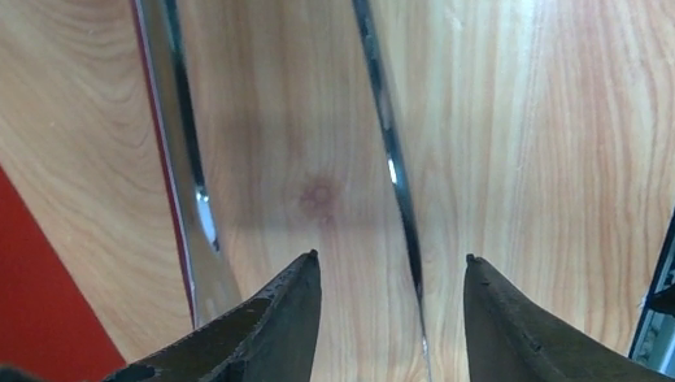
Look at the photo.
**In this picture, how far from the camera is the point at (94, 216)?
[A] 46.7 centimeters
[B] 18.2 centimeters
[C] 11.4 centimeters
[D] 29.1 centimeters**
[B] 18.2 centimeters

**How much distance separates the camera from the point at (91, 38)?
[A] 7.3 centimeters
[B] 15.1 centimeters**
[B] 15.1 centimeters

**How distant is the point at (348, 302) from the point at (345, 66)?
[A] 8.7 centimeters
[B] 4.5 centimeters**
[A] 8.7 centimeters

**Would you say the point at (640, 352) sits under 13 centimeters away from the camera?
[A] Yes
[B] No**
[B] No

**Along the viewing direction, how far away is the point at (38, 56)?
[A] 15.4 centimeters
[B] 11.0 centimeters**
[A] 15.4 centimeters

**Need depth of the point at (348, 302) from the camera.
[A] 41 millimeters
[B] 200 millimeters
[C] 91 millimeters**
[B] 200 millimeters

